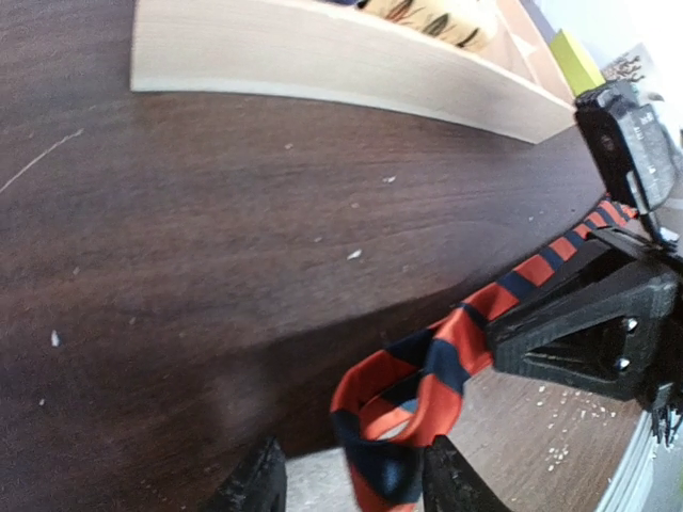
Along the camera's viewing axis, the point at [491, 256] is 20.4 cm out.
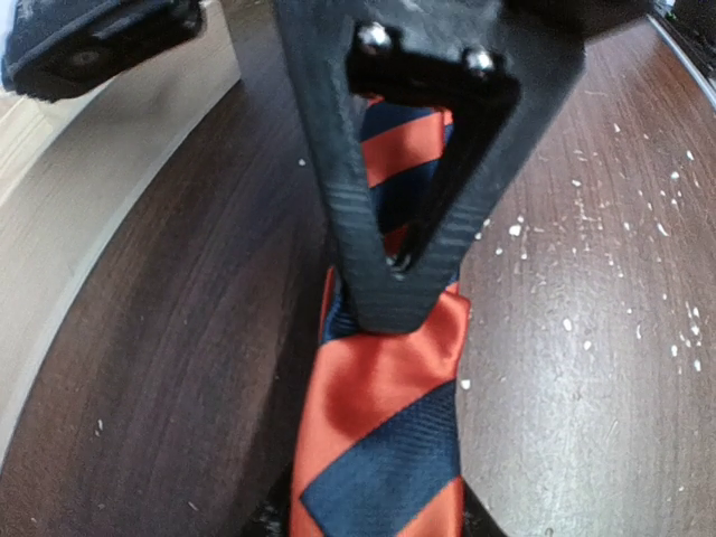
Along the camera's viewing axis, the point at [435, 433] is 7.5 cm out.
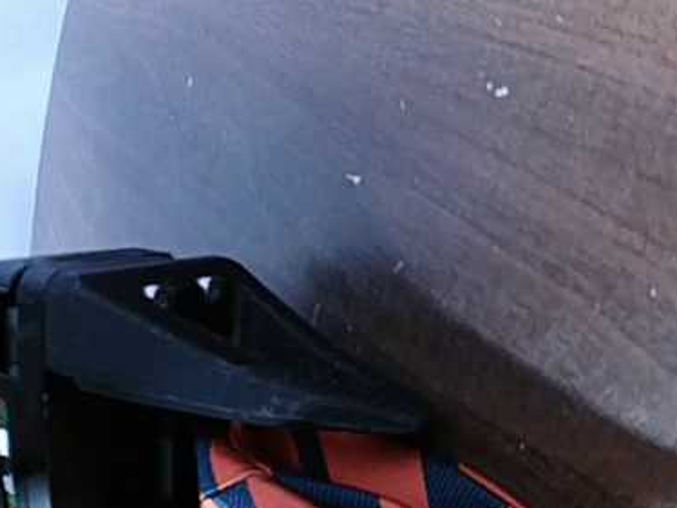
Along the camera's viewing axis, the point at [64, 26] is 50.9 cm out.
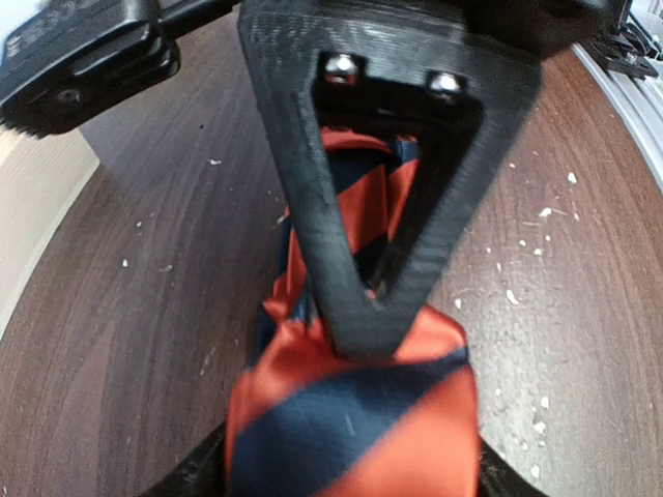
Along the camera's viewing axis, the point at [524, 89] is 6.2 cm out.
